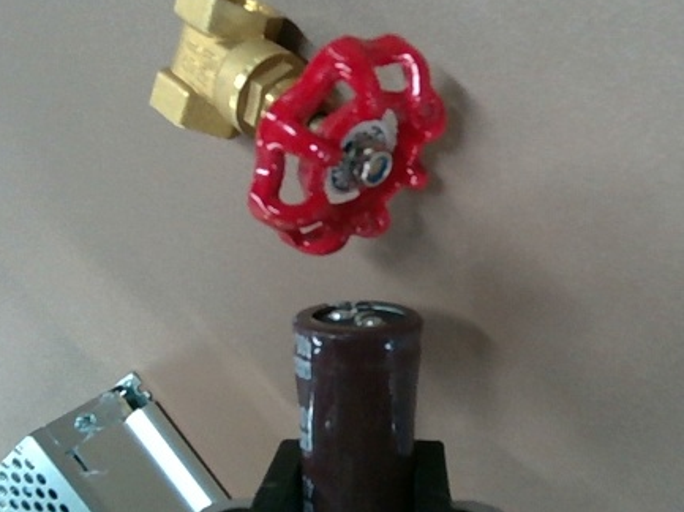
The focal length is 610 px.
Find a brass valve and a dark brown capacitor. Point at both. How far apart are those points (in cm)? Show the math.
Brass valve: at (229, 70), depth ≈ 14.3 cm
Dark brown capacitor: at (356, 350), depth ≈ 13.2 cm
Difference in the image plane ≈ 7.1 cm
Depth difference = 14.3 - 13.2 = 1.1 cm
Distance = √(difference in the image plane² + depth difference²) = √(7.1² + 1.1²) = 7.2 cm
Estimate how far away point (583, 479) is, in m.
0.17
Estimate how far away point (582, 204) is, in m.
0.15
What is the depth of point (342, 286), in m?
0.18
